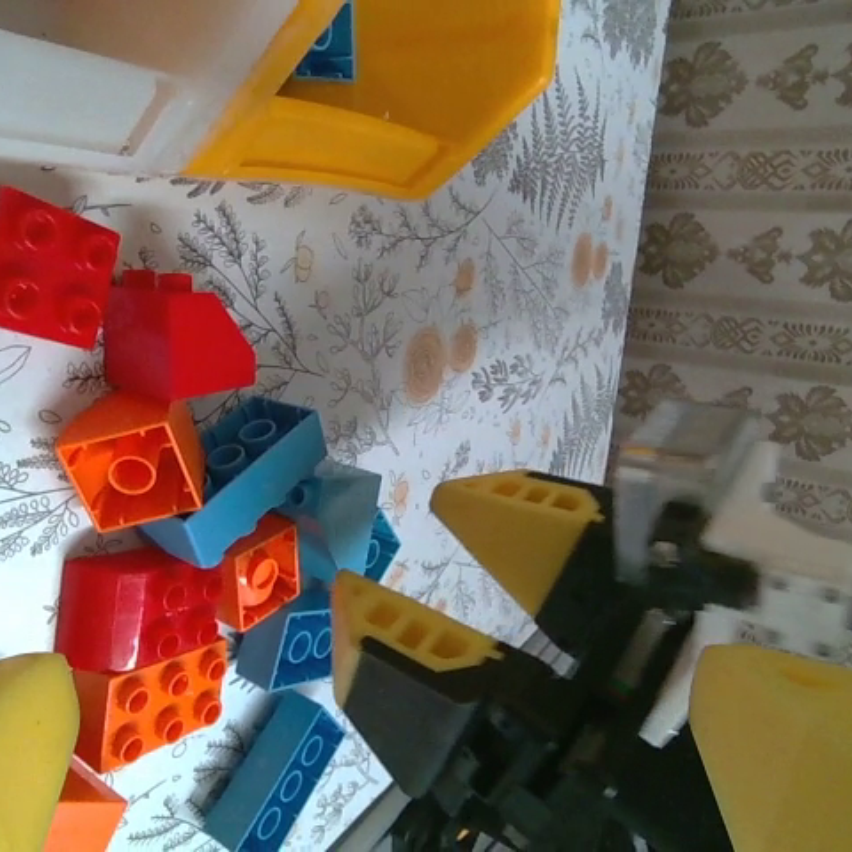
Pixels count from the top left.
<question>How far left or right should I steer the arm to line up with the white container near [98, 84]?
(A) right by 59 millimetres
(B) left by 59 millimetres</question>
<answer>B</answer>
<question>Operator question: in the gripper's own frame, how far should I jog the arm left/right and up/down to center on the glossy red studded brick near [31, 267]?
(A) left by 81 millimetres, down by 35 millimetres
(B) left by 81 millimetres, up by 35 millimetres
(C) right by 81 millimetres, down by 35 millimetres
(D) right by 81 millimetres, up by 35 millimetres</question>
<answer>B</answer>
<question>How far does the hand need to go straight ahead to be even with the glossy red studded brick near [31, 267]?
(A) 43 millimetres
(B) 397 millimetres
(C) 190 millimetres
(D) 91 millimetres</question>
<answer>D</answer>
